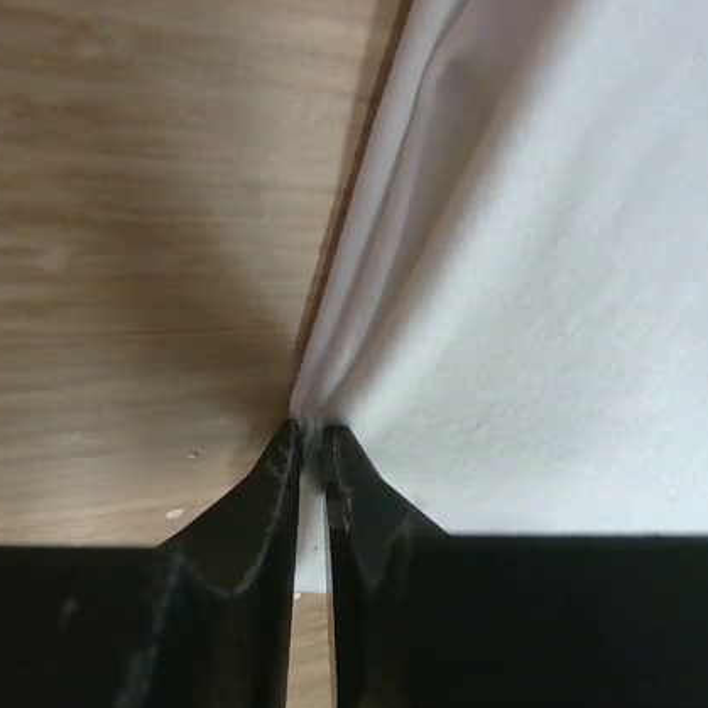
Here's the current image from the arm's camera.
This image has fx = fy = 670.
Along the gripper's pointing direction, the cloth @ (592, 325) lies ahead of the fingertips by 2.4 centimeters.
Seen from the wrist camera, the cloth @ (592, 325) is offset from the fingertips by 6.6 centimeters to the right.
